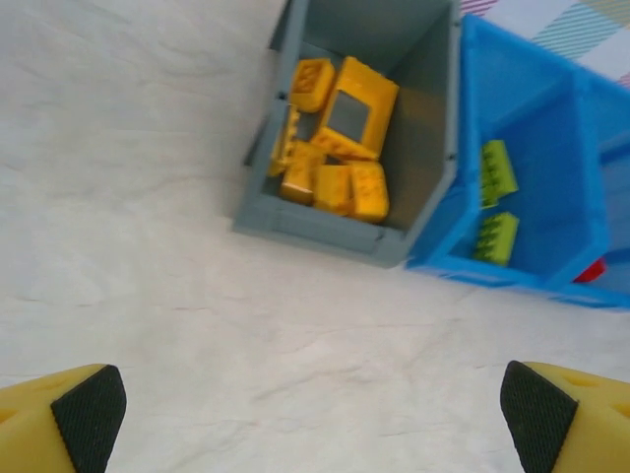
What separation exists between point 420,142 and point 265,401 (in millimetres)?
263

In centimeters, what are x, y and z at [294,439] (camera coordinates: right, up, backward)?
(-1.2, -17.0, -32.6)

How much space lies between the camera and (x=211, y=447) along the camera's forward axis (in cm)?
30.2

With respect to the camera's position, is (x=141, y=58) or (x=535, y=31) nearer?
(x=141, y=58)

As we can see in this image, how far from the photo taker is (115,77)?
34.3cm

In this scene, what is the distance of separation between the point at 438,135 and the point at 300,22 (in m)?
0.141

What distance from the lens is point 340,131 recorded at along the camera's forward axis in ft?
1.343

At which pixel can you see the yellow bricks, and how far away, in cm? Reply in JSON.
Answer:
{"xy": [340, 138], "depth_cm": 37.0}

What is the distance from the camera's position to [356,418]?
13.73 inches

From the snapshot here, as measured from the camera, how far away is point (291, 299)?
353mm

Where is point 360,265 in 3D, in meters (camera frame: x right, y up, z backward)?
(0.051, -0.028, -0.386)

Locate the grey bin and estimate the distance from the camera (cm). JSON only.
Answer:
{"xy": [326, 226], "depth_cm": 31.8}

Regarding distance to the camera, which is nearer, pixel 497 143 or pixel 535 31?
pixel 497 143

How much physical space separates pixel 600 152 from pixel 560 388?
572 millimetres

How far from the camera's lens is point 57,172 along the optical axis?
30.9 centimetres

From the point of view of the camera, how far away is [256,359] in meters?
0.330

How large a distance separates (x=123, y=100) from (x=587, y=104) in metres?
0.456

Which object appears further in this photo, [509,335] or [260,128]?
[509,335]

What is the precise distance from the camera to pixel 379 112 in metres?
0.420
